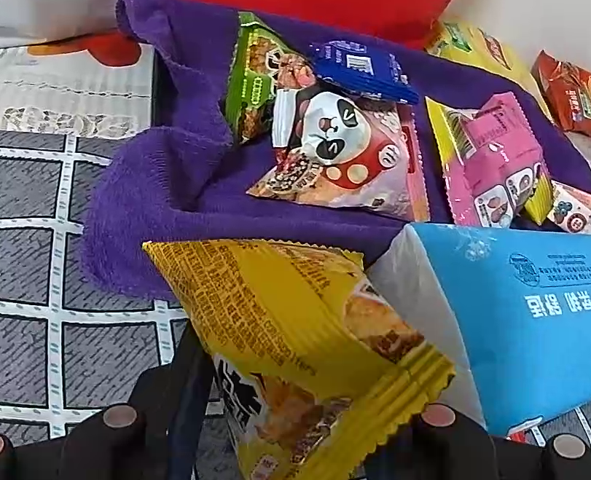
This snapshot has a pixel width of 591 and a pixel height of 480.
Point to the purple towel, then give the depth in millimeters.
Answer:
(168, 178), 166 millimeters

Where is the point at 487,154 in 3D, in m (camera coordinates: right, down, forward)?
(0.110, -0.047, 0.235)

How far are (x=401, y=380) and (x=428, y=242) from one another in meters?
0.092

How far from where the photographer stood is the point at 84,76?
0.801ft

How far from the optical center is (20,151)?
0.179 meters

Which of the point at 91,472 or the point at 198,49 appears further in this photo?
the point at 198,49

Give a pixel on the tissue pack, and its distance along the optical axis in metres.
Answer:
(533, 317), 0.151 metres

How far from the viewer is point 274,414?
0.087m

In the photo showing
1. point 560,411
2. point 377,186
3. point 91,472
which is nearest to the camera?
point 91,472

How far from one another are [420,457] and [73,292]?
5.43 inches

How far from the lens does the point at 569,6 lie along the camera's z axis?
0.468 metres

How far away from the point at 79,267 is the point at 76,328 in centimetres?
2.6

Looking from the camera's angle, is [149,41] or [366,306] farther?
[149,41]

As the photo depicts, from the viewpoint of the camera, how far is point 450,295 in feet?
0.483

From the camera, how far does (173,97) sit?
8.12 inches

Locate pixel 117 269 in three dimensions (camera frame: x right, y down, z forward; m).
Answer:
(-0.068, 0.012, 0.162)

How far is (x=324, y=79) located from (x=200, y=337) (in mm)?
138

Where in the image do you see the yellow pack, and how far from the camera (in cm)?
(299, 353), 8.6 cm

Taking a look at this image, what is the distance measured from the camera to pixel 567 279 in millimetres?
173

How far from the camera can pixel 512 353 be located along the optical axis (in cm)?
13.9
